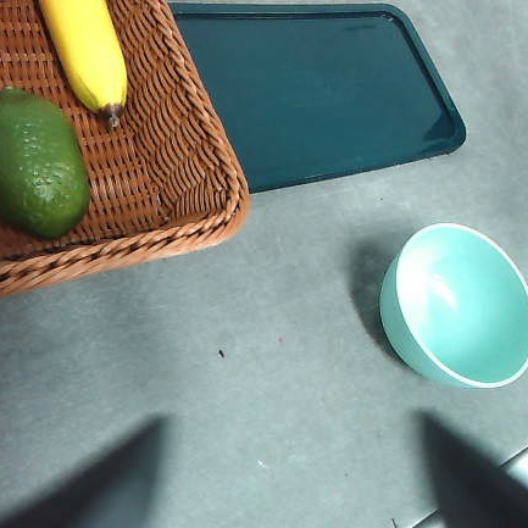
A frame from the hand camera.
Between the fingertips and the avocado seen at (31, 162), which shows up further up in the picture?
In the picture, the avocado seen at (31, 162) appears further up.
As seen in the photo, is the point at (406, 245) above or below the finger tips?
The point at (406, 245) appears above the finger tips in the photo.
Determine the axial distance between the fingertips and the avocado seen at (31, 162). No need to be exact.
About 18 cm.
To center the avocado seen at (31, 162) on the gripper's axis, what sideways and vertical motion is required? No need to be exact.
In the gripper frame, pointing the fingers straight at the avocado seen at (31, 162) calls for a shift of 14 cm left and 3 cm up.
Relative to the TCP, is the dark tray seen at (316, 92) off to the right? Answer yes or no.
Yes.
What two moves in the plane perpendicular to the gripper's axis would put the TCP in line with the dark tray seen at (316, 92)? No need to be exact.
Move the gripper 2 cm right and 7 cm up.
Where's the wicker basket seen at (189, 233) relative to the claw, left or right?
The answer is left.
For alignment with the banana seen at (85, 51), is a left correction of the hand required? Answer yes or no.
Yes.
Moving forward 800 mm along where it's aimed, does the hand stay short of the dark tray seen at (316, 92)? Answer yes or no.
No.
